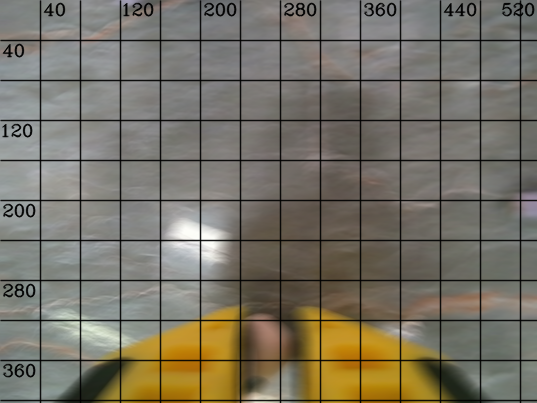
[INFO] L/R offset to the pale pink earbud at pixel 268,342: left by 0.1 centimetres
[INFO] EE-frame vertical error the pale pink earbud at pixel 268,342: down by 0.1 centimetres
